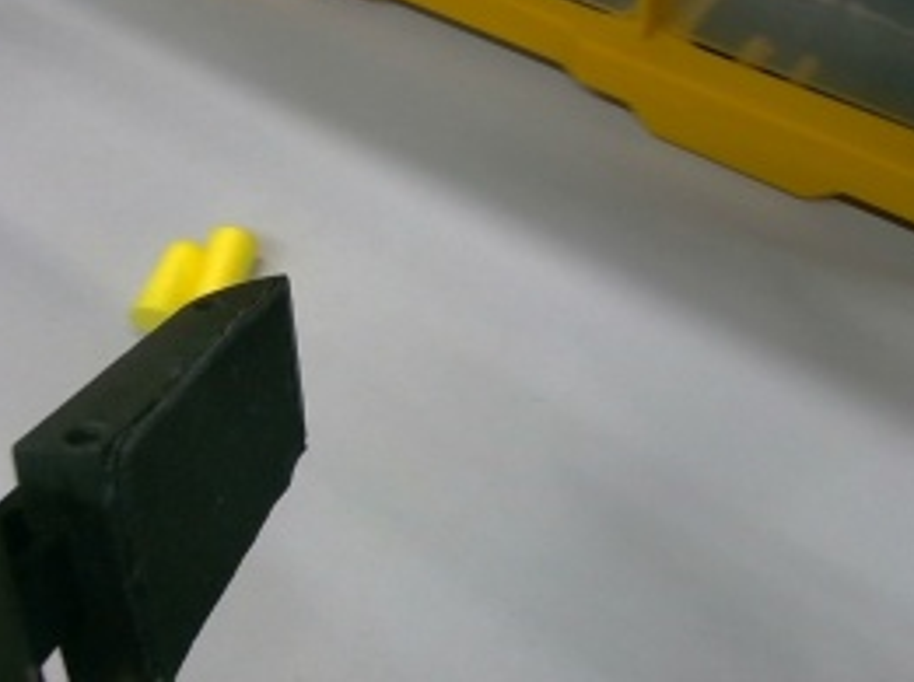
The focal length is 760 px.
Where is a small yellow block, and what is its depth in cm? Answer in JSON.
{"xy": [197, 271], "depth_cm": 18.4}
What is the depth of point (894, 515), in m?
0.154
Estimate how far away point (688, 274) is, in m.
0.192
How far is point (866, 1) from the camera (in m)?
0.176
